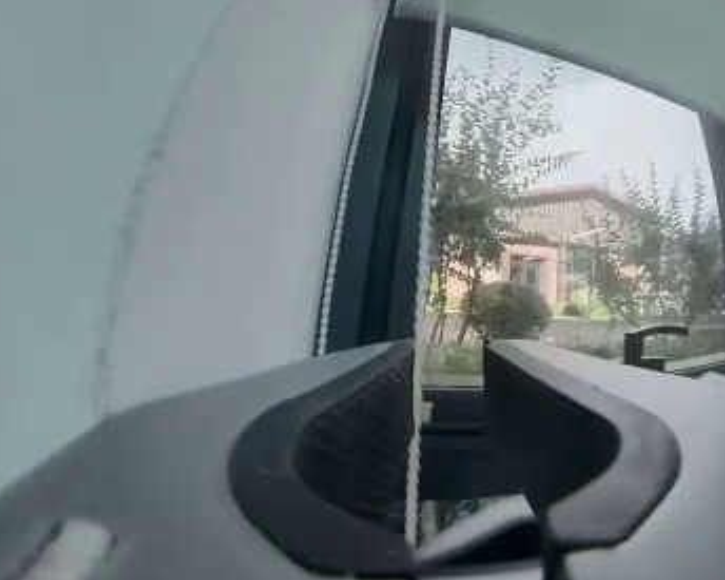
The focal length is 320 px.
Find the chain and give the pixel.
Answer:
[414,477]

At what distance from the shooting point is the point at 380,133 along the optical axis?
10.69 inches

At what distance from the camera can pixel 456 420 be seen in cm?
31.2

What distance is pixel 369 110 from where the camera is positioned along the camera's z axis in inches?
10.56

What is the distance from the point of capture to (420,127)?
1.007 feet

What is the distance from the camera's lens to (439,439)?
308 mm

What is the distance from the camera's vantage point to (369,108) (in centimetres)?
26.8
